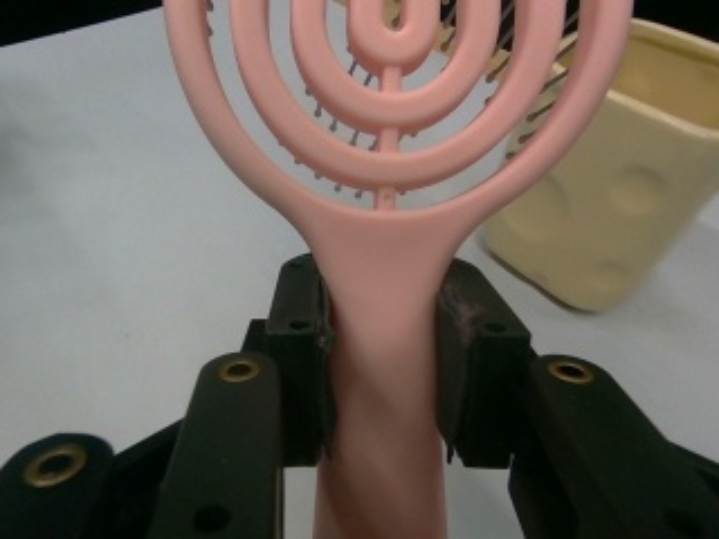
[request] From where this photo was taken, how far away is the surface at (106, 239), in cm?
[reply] 26.8 cm from the camera.
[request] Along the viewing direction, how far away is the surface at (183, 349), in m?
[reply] I'd say 0.227 m.
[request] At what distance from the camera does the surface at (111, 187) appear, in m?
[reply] The depth is 0.296 m.
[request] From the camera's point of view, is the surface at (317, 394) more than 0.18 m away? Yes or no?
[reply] no
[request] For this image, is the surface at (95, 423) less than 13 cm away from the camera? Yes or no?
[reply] no
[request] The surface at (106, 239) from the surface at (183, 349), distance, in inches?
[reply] My estimate is 3.6 in.
